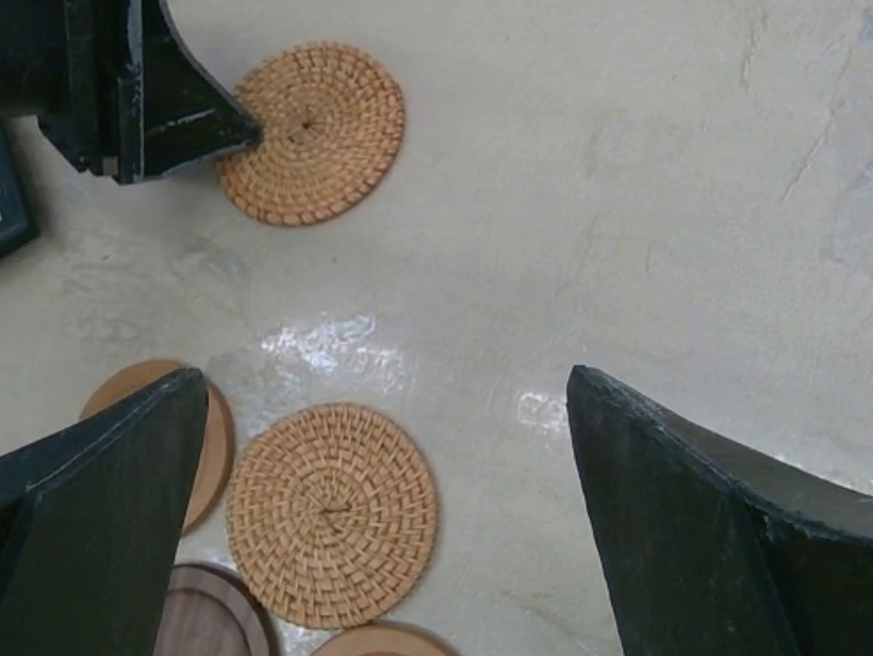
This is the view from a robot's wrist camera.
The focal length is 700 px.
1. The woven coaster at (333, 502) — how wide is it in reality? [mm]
Close to 98 mm.
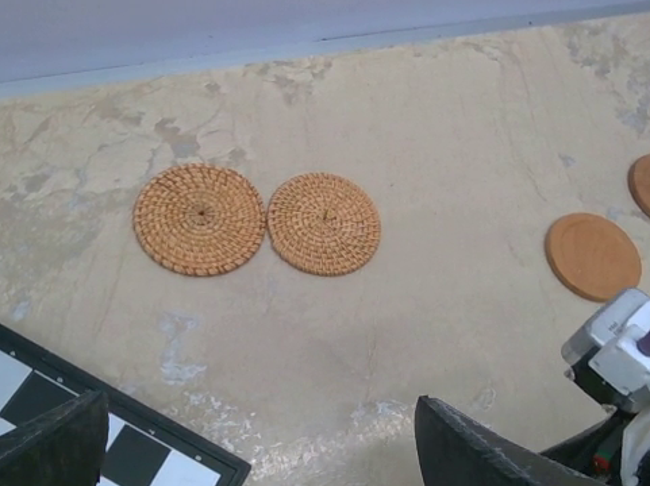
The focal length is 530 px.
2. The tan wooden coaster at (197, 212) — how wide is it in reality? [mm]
Close to 104 mm.
